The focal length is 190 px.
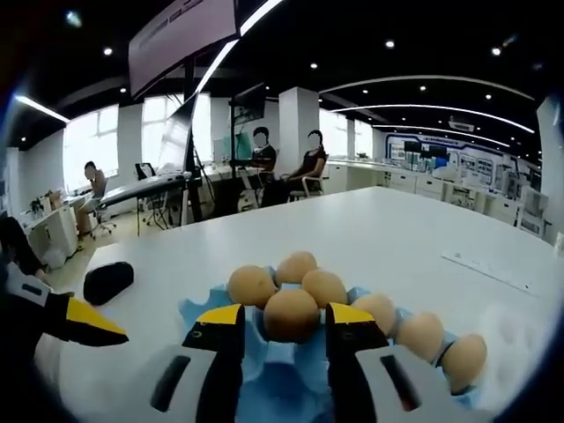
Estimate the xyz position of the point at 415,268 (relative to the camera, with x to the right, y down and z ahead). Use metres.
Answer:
(0.203, 0.077, 0.230)

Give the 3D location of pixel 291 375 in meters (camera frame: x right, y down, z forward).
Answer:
(0.004, 0.095, 0.083)

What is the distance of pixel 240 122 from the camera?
1.581 meters

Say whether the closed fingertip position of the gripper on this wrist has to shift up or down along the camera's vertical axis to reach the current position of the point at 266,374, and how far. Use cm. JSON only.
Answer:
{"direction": "down", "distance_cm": 4.2}

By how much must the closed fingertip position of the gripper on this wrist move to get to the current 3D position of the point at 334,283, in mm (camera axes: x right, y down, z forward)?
(30, -1, 18)

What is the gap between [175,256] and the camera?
0.914 ft

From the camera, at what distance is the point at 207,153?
403.6 cm

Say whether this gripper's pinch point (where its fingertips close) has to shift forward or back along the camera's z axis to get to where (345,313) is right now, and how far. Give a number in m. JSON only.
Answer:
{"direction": "back", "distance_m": 0.038}

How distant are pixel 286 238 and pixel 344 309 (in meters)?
0.258

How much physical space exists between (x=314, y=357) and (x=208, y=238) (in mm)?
308

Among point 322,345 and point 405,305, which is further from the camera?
point 405,305

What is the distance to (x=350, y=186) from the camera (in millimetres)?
3012

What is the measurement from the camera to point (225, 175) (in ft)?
6.018

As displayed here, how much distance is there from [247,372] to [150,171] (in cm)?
250.4

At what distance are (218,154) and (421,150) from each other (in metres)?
5.482

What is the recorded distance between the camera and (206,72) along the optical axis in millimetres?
2312

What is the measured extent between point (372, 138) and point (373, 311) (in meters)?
6.921

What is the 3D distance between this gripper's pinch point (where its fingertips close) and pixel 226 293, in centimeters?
7.5

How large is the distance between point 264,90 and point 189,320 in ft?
5.538

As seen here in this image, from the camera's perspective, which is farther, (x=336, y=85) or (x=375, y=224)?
(x=336, y=85)

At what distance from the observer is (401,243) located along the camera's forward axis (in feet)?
1.017

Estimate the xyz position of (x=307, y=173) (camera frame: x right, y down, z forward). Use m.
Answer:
(0.285, -0.586, 2.327)

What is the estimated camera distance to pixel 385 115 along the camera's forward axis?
504.5cm

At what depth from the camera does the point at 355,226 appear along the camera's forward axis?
40.2 centimetres

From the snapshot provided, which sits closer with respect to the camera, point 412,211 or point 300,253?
point 300,253

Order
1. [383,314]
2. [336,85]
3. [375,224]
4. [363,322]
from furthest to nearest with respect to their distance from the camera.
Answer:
[336,85] → [375,224] → [383,314] → [363,322]

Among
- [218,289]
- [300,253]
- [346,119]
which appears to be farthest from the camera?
[346,119]
